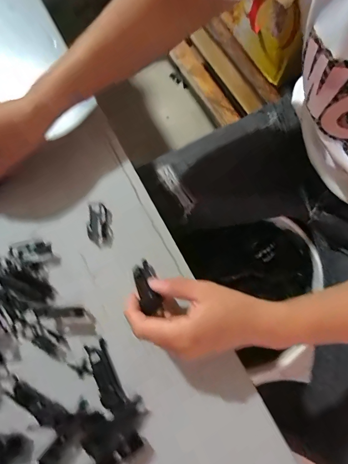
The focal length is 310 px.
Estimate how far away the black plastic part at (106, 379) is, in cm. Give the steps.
Edge pixels: (86, 346), (114, 413)
Physical span ≈ 7.2 cm
Span in the image = √((114 − 86)² + (413 − 346)²) = 73 px
Distance = focal length × physical span ÷ span in the image = 310 × 7.2 ÷ 73 = 30.6 cm
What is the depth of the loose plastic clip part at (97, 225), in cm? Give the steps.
Edge pixels: (100, 202), (98, 247)
Physical span ≈ 5.1 cm
Span in the image = √((100 − 98)² + (247 − 202)²) = 45 px
Distance = focal length × physical span ÷ span in the image = 310 × 5.1 ÷ 45 = 35.1 cm
